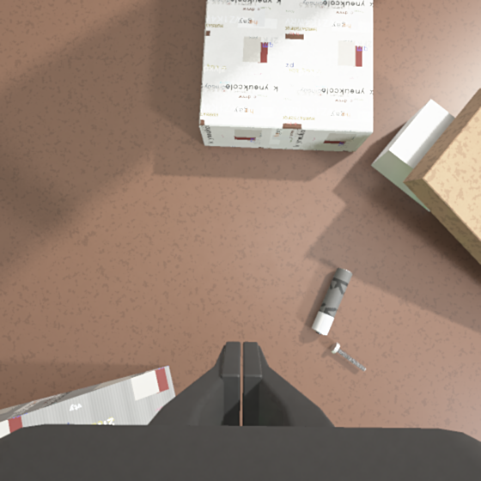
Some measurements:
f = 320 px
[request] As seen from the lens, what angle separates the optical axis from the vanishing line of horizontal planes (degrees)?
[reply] 84
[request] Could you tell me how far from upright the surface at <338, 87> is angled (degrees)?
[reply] 90
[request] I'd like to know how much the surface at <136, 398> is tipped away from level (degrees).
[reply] 20
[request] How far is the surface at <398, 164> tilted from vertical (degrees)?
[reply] 1
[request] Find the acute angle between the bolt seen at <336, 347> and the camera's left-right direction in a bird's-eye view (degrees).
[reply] 36
